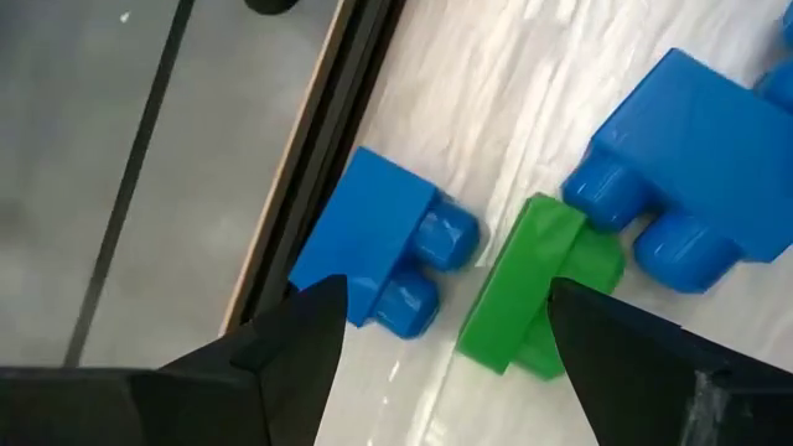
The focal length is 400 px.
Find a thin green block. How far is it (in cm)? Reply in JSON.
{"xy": [533, 285], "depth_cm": 13.5}
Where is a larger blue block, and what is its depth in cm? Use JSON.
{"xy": [694, 156], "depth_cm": 12.3}
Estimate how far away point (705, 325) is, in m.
0.147
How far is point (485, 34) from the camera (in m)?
0.179
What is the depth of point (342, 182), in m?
0.160
